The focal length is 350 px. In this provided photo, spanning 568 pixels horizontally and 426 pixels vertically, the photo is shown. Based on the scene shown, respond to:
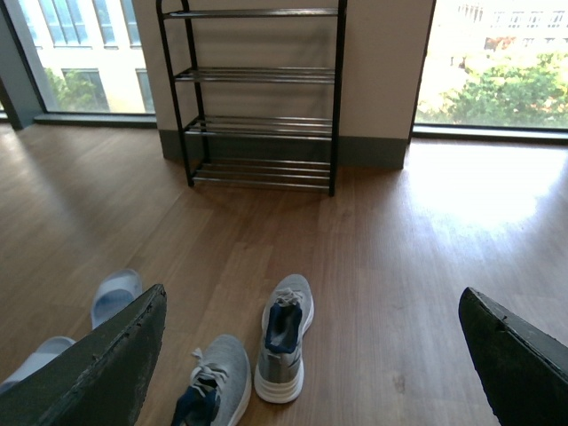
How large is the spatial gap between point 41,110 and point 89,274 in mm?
1421

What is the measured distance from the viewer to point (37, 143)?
5.183ft

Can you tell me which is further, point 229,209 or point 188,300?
point 229,209

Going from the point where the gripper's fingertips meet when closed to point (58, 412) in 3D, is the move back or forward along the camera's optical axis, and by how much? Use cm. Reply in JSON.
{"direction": "back", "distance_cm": 4.2}

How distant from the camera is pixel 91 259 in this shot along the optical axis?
90.8 cm

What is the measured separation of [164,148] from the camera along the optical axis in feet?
4.528

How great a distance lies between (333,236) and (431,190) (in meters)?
0.448

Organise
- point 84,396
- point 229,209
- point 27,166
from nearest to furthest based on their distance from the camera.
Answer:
1. point 84,396
2. point 229,209
3. point 27,166

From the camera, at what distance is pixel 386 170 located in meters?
1.326

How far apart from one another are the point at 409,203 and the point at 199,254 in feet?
2.197

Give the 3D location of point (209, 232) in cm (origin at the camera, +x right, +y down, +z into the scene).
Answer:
(-21.3, 4.4, 100.0)

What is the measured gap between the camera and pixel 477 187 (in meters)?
1.214

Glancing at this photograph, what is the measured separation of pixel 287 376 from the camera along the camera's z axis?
1.877ft

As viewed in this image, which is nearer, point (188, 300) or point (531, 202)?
point (188, 300)

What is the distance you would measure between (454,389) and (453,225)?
1.738ft

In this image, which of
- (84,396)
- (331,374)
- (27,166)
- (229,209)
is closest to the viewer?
(84,396)

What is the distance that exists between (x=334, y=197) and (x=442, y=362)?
62.8 centimetres

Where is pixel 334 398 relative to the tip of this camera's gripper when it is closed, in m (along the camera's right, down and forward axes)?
(0.078, 0.289, 0.502)

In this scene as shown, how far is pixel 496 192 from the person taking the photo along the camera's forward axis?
46.62 inches

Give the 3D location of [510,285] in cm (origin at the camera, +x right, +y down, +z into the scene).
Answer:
(52.5, 15.8, 81.3)

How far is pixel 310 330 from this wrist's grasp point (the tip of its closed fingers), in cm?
64.9

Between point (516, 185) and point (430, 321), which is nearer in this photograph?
point (430, 321)

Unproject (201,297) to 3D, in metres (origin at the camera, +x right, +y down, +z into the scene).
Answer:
(-0.187, 0.181, 0.794)

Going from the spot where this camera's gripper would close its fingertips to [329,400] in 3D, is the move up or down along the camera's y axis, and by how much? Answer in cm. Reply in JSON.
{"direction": "down", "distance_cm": 29.1}

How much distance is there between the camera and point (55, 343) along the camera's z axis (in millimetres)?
650

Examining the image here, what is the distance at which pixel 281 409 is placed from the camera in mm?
590

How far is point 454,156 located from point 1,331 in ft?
5.033
